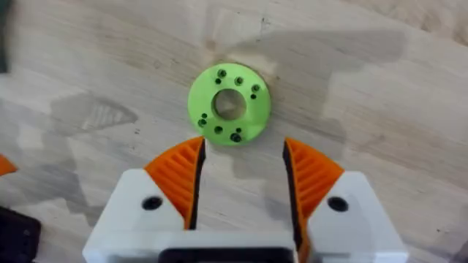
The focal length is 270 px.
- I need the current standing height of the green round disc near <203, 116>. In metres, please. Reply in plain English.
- I'd say 0.020 m.
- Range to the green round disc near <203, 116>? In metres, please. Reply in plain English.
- The green round disc near <203, 116> sits about 0.294 m away.
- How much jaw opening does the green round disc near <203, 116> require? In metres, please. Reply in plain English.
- 0.088 m, roughly.
